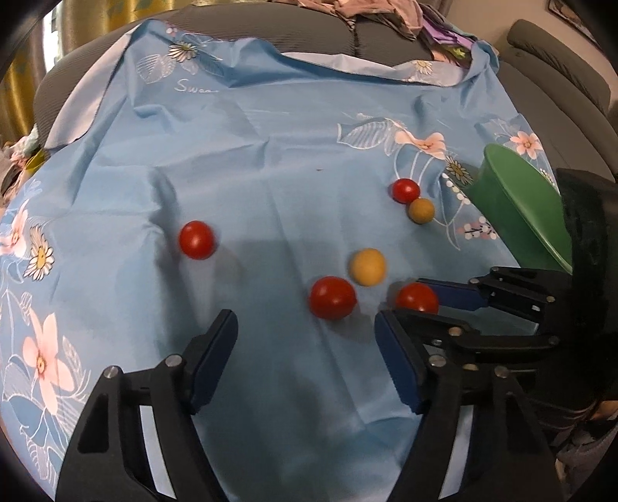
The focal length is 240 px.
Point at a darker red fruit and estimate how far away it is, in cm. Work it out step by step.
Position in the image: (333, 295)
Edges: (309, 298), (356, 298)
Size in pixels = 356 - 309 = 47 px
Physical size ~ 2.9 cm
Depth = focal length * physical size / size in pixels = 240 * 2.9 / 47 = 14.8 cm
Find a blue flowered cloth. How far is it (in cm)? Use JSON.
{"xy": [286, 152], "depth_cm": 21.9}
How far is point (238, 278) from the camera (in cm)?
16.0
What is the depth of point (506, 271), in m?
0.131
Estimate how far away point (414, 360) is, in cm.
7.2
